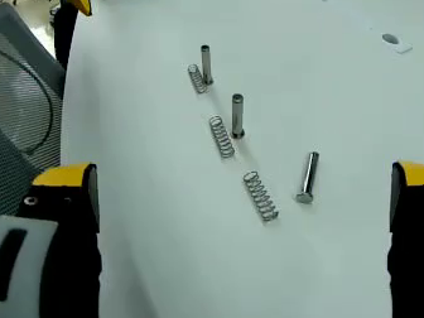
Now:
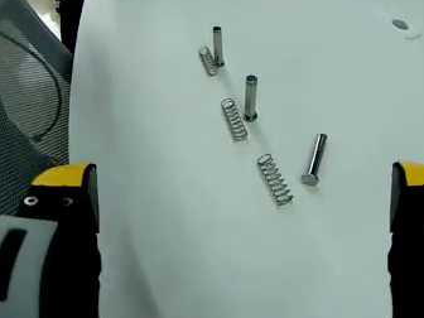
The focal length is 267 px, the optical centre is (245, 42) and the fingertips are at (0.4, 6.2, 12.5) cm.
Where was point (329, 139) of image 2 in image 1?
[321, 157]
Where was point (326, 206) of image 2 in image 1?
[319, 221]
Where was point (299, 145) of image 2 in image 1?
[292, 165]
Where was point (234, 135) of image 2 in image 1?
[221, 152]
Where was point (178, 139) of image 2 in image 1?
[167, 155]
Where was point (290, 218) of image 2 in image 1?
[279, 233]
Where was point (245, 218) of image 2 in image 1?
[235, 232]
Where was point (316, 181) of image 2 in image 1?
[310, 199]
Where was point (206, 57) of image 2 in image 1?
[195, 75]
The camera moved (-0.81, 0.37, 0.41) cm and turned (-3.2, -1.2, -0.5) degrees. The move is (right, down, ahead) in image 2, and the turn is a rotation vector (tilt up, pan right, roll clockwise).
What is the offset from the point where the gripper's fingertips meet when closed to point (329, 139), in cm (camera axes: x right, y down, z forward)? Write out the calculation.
Match in image 1: (321, 157)
Lens distortion: too large to triangulate
Depth by eye ~ 26.8 cm
Right of the camera ~ 9.2 cm
Down from the camera ~ 10.6 cm
From the fingertips = (right, down, depth) - fingertips = (9.2, 10.6, 26.8) - (0.4, 6.2, 12.5) = (8.8, 4.4, 14.3) cm
Would closing now pinch that exact spot? no
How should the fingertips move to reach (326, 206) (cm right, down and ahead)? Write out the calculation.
Match in image 1: (319, 221)
Lens distortion: too large to triangulate
Depth by eye ~ 20.2 cm
Right of the camera ~ 7.3 cm
Down from the camera ~ 14.9 cm
From the fingertips = (right, down, depth) - fingertips = (7.3, 14.9, 20.2) - (0.4, 6.2, 12.5) = (6.9, 8.7, 7.7) cm
Would closing now pinch that exact spot? no
